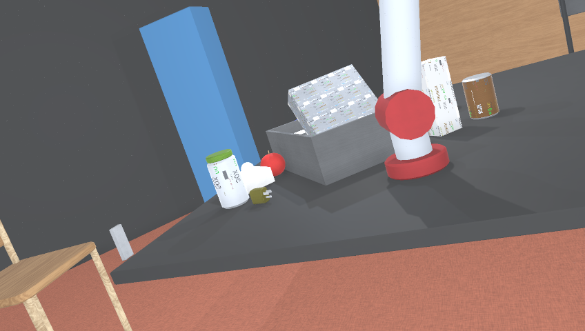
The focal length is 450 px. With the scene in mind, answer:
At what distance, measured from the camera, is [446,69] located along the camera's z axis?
1132 mm

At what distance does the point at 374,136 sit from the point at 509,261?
89.5 centimetres

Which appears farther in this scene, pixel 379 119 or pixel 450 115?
pixel 450 115

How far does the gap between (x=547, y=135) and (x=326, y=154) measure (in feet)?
1.49

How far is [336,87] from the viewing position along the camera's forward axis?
4.007 ft

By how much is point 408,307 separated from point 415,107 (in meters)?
0.91

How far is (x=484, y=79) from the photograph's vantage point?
3.797 ft

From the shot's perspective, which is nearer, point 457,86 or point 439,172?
point 439,172

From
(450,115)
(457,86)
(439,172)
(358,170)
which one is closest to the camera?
(439,172)

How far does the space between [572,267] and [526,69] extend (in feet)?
2.44

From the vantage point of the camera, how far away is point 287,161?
1289 millimetres

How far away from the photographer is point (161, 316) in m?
2.06

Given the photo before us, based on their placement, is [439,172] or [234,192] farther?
[234,192]

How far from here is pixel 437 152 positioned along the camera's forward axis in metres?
0.90

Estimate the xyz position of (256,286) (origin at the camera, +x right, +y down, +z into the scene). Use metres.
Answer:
(-0.163, 0.554, 2.051)

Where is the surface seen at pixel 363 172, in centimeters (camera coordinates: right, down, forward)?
(16.8, 1.7, 105.2)

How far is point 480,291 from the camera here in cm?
149.4

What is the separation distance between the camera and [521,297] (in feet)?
4.59

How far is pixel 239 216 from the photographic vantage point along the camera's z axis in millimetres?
1031

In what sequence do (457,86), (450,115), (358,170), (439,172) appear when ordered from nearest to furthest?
(439,172), (358,170), (450,115), (457,86)

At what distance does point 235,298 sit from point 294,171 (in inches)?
38.35

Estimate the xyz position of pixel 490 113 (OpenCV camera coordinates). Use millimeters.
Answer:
(519, -137, 1176)

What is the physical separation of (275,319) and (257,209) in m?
0.85
